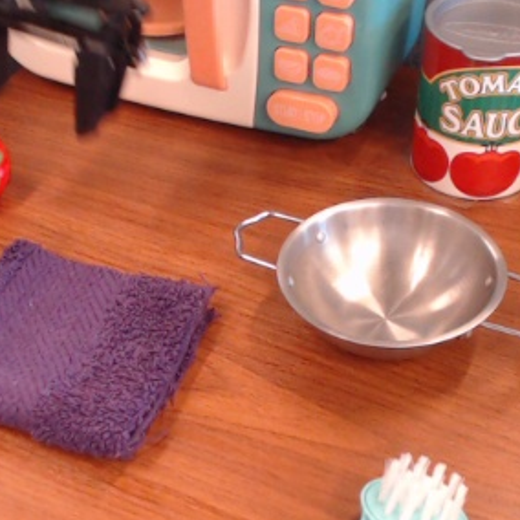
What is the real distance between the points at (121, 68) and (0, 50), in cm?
7.2
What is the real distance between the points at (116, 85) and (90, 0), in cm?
4.8
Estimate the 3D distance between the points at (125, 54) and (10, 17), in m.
0.057
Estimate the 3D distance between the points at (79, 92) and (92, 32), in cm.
2.6
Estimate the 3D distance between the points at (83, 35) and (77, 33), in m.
0.003
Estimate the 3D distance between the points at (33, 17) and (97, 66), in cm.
4.1
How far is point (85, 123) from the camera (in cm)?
49.6
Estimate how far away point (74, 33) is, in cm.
47.9
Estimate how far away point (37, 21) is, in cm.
48.3
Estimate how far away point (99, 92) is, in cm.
48.2
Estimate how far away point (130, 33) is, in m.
0.470
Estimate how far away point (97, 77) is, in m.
0.476
